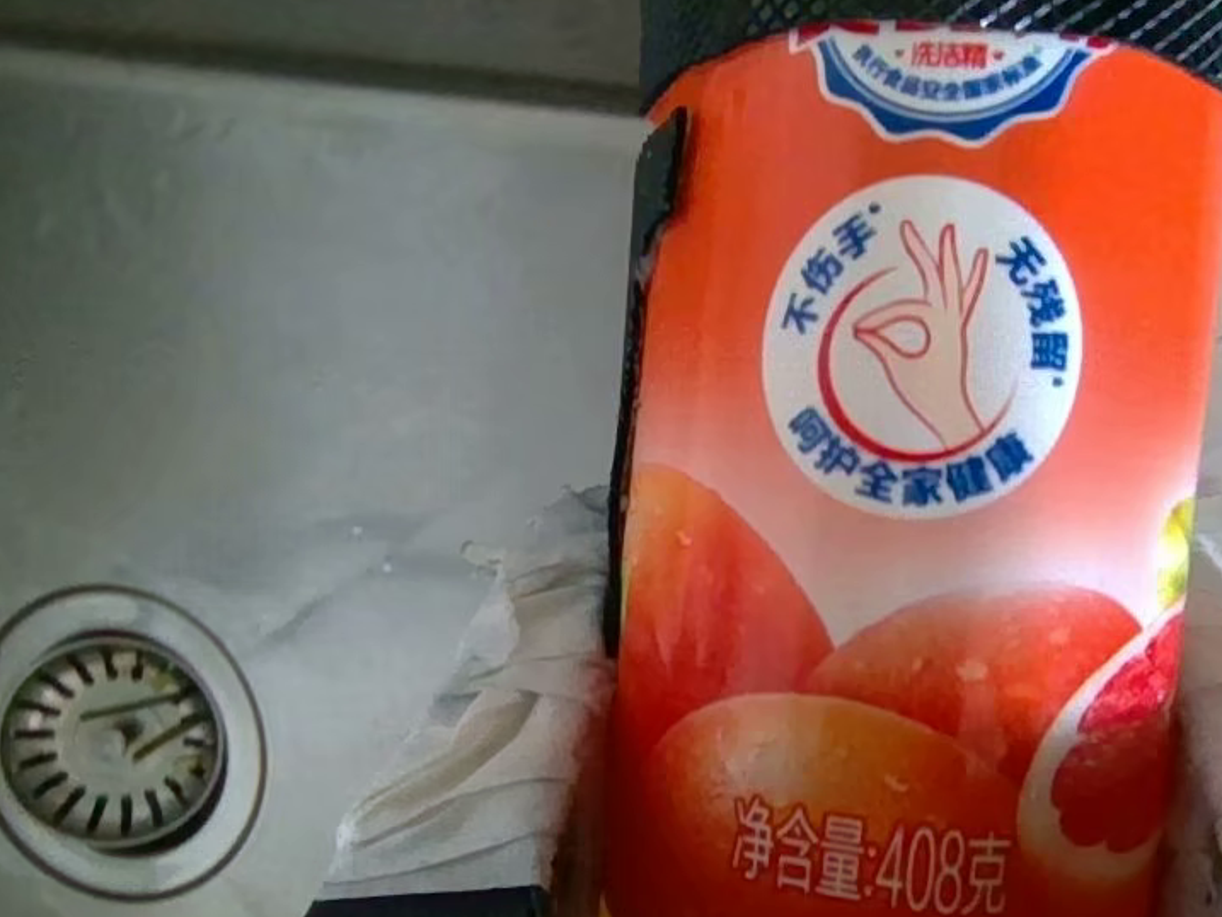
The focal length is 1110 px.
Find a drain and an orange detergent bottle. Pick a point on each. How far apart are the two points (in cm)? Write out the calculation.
Drain: pixel (115, 732), depth ~ 39.4 cm
Orange detergent bottle: pixel (910, 416), depth ~ 9.2 cm
Offset in the image plane ~ 25.1 cm
Depth offset = 39.4 - 9.2 = 30.2 cm
Straight-line distance = sqrt(offset in the image plane**2 + depth offset**2) = sqrt(25.1**2 + 30.2**2) = 39.3 cm
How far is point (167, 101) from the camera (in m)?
0.364
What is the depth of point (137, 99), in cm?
36.4
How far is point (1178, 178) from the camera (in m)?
0.095
